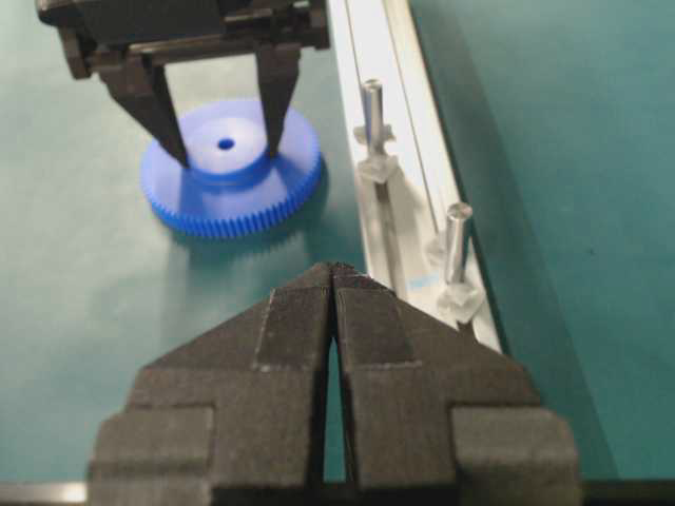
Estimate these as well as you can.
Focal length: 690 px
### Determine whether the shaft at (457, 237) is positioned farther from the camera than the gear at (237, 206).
No

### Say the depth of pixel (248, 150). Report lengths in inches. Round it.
Around 17 in

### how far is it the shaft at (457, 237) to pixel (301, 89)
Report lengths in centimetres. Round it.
Around 23 cm

